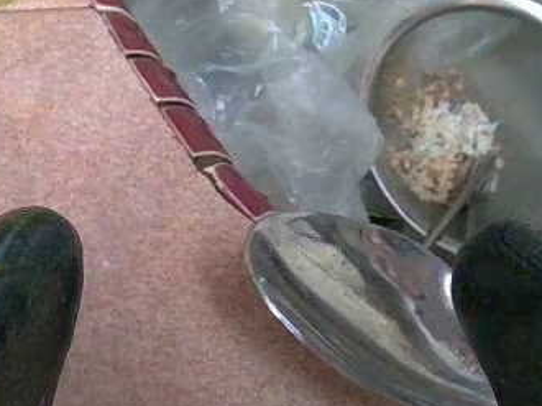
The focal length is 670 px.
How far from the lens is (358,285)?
120 mm

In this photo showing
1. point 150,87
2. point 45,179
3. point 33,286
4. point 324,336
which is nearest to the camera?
point 33,286

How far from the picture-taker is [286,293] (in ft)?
0.358

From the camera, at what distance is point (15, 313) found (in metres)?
0.072

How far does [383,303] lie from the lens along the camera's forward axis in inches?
4.73

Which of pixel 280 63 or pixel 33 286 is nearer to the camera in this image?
pixel 33 286

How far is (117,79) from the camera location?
0.162 meters

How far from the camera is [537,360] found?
83mm

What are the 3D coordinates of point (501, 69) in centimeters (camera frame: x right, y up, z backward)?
(15.2, 8.9, -45.0)

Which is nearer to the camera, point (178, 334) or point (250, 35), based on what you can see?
point (178, 334)

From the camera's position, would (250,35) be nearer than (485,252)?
No

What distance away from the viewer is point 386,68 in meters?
0.417

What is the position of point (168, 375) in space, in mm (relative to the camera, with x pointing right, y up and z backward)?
(-18, -30, -113)

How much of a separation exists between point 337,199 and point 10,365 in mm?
263

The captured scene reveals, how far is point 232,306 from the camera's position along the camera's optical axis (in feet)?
0.417

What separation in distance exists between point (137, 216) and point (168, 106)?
39mm

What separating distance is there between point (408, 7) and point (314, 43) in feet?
0.234

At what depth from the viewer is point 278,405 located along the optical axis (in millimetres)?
116

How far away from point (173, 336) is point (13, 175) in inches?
1.87

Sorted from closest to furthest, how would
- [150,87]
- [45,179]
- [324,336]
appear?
[324,336] → [45,179] → [150,87]

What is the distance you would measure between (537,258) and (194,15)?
0.296 m

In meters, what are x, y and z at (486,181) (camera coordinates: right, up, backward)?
(0.142, 0.014, -0.448)

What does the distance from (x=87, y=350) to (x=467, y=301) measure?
0.204 feet
